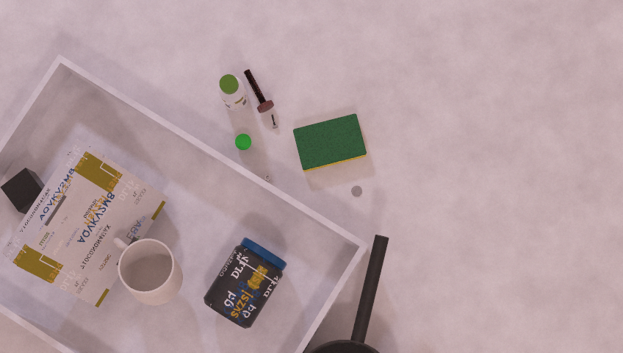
The depth of the jar at [245, 283] is 159 centimeters.
Along the camera's viewing axis, the block at [23, 190] is 166 centimeters out.
Measured from the camera, the sponge at [330, 143] is 168 centimeters away.
distance from the ball at [243, 141] to the jar at [245, 283] is roughly 25 centimeters
